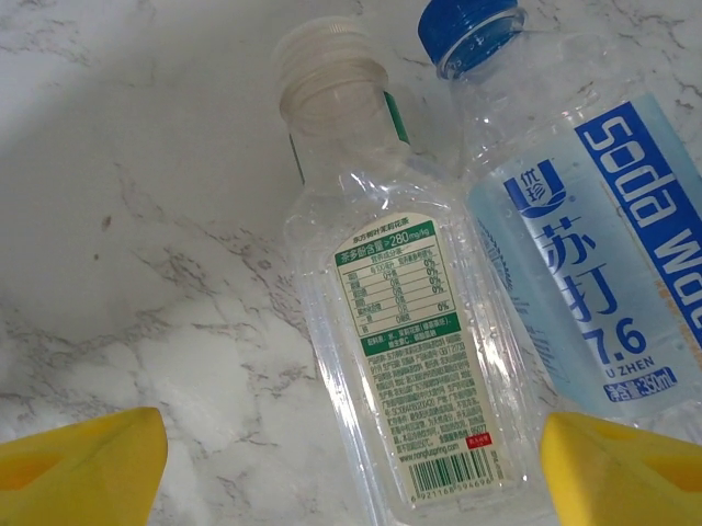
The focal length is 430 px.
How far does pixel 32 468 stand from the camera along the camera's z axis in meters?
0.07

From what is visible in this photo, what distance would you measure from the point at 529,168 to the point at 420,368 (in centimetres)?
6.2

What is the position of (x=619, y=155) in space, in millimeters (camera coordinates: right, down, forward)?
(71, -30, 114)

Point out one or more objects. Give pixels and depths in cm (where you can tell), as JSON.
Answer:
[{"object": "green-and-white label", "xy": [428, 363], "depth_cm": 11.4}, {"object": "blue-capped soda water bottle", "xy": [592, 264]}]

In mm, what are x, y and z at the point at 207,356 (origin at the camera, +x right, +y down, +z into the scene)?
(-62, 39, 185)

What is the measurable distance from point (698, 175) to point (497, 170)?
0.05 meters

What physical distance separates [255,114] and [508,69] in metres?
0.10

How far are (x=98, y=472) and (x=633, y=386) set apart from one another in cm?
12.1

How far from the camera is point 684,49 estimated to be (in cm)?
16.7

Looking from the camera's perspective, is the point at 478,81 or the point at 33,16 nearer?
the point at 478,81

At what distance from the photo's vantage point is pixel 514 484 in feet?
0.35

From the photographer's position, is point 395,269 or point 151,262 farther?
point 151,262

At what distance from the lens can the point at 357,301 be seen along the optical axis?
0.388 feet

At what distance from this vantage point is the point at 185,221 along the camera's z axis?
0.19 m

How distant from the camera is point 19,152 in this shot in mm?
206

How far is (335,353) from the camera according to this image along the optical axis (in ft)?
0.39

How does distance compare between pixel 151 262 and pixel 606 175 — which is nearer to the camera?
pixel 606 175

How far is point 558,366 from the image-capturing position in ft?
0.38
